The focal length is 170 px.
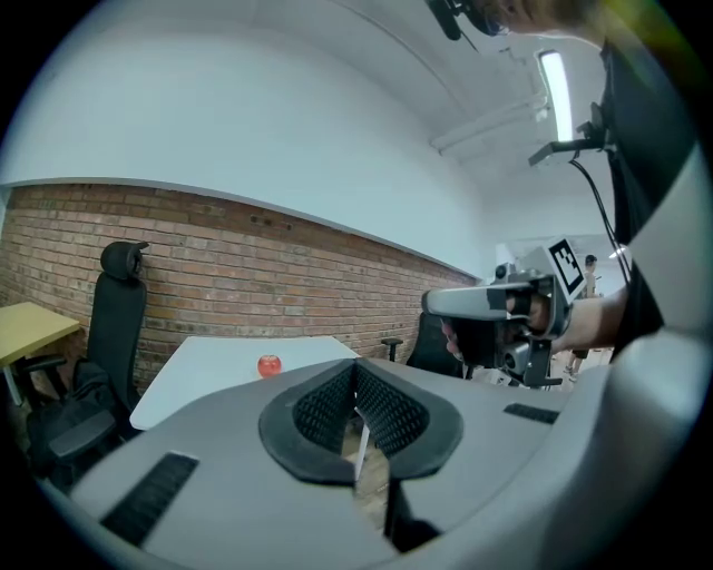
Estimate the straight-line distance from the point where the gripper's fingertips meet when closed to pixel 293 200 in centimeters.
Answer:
83.1

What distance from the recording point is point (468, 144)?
1590 mm

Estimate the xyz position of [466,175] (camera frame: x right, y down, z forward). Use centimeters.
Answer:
(171.9, -166.6, 206.2)

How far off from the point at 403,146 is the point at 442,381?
1733 mm

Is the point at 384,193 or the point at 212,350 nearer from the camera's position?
the point at 212,350

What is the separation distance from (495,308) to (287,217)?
0.959 meters

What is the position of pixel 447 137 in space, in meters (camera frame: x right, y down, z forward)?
(1.022, -1.615, 1.377)

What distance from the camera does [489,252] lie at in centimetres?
246.3

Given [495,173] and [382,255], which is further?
[495,173]

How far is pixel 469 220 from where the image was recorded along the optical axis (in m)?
2.054

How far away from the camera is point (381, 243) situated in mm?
1188

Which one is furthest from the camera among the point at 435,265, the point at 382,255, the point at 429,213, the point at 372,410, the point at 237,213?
the point at 435,265

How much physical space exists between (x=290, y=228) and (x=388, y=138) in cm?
109.6

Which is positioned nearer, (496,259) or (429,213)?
(429,213)

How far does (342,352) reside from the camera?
0.796m

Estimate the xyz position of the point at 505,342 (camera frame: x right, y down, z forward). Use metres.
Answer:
(0.179, 0.071, 0.155)

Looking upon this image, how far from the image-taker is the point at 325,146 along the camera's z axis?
80.9cm

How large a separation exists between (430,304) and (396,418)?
0.119 metres

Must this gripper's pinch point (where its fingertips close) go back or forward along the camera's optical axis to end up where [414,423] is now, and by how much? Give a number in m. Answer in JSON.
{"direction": "back", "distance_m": 0.051}

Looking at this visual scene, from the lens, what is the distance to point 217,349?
57.3cm

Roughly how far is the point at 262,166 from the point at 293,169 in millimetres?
154

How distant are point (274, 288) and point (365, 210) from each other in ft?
2.303

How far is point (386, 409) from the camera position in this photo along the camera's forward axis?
7.7cm

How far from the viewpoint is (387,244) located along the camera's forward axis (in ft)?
3.965

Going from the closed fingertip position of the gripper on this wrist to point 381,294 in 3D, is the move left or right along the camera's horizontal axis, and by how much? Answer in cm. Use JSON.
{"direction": "right", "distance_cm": 19.4}

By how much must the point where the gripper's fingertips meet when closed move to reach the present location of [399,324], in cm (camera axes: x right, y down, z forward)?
(37.6, 31.2, 129.9)

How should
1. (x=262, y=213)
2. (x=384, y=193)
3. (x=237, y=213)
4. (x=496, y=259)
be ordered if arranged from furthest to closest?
(x=496, y=259)
(x=384, y=193)
(x=262, y=213)
(x=237, y=213)
